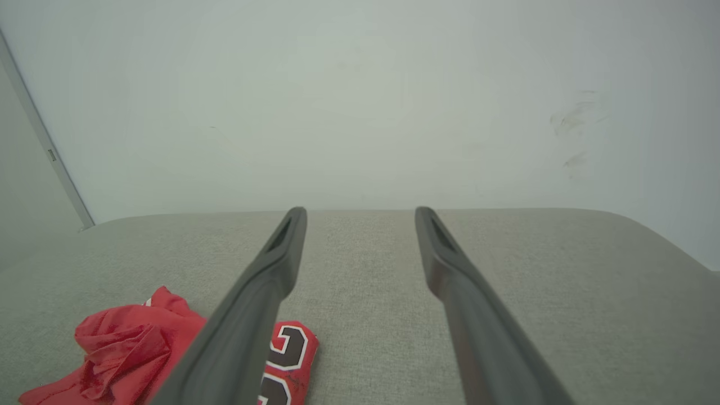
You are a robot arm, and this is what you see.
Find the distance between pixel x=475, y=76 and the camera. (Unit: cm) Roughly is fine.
56 cm
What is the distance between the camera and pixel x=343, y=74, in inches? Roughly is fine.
24 in
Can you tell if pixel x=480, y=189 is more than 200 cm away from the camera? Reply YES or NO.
NO
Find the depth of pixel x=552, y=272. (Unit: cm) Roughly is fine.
30 cm
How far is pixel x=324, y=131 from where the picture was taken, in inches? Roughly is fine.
26 in
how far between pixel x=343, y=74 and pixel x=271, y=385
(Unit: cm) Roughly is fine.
59 cm
